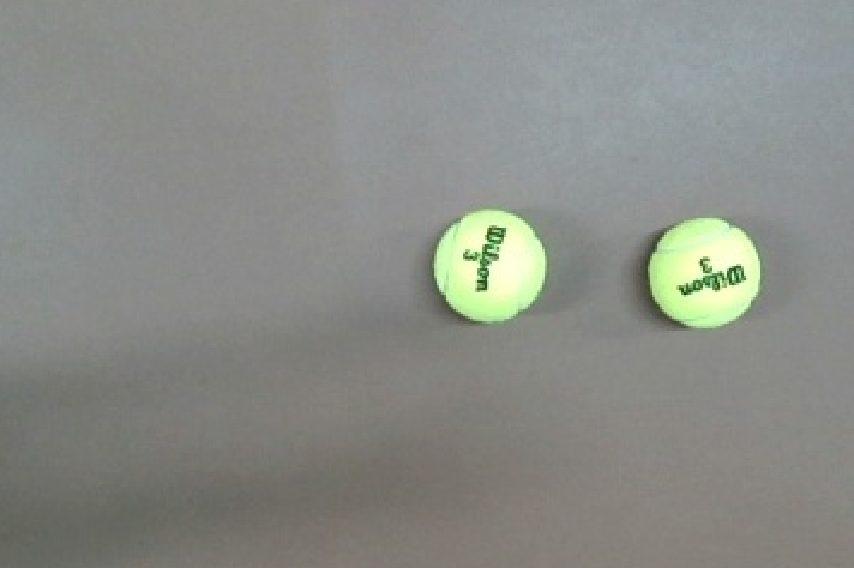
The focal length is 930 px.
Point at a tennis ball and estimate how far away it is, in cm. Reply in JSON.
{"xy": [490, 260], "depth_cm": 54.6}
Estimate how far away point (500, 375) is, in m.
0.620
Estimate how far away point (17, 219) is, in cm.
59.4
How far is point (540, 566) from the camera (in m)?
0.644
